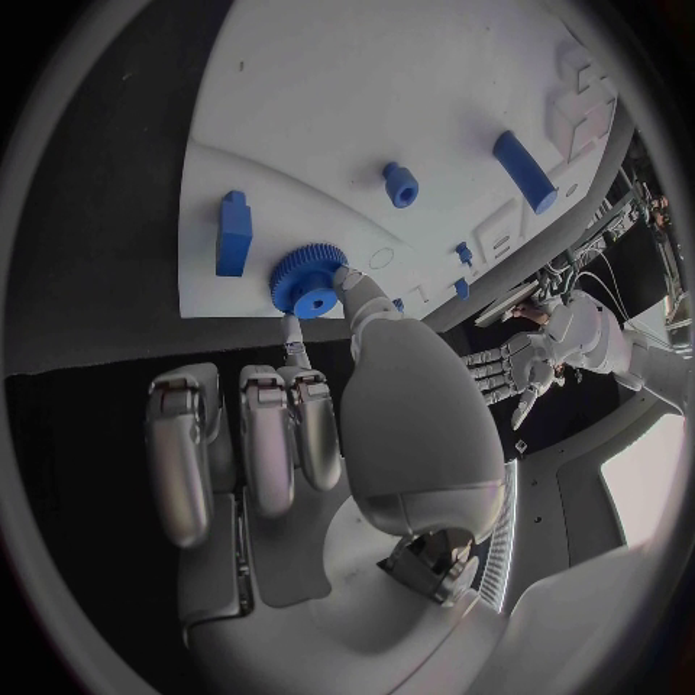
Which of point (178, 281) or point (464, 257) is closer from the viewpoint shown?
point (178, 281)

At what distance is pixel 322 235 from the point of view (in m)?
0.12

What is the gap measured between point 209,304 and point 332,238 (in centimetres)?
9.6

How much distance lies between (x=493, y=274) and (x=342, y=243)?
36.2 centimetres

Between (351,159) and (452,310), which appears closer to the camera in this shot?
(351,159)

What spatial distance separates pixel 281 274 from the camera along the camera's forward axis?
0.12 meters

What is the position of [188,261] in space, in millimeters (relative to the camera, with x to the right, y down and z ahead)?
(-85, -38, 84)

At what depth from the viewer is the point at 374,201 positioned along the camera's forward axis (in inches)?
3.52

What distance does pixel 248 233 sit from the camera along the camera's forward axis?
0.07 m

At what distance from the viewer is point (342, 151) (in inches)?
2.45

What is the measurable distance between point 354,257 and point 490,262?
0.735ft

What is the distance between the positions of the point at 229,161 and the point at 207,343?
149 mm

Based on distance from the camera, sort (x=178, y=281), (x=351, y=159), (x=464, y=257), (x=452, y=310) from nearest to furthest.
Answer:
1. (x=351, y=159)
2. (x=178, y=281)
3. (x=464, y=257)
4. (x=452, y=310)

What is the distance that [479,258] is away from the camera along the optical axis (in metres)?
0.22

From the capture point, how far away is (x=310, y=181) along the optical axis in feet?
0.23

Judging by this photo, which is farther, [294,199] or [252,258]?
[252,258]

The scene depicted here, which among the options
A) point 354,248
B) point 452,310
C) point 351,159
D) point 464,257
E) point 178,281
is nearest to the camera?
point 351,159

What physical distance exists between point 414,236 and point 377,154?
0.07m

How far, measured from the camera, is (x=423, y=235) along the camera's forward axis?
0.424 ft

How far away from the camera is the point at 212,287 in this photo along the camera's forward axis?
110 millimetres

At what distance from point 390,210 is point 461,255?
0.427ft

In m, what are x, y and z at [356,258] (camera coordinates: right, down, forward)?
(0.011, -0.056, 0.148)

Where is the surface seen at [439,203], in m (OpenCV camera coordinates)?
(0.063, -0.075, 0.105)
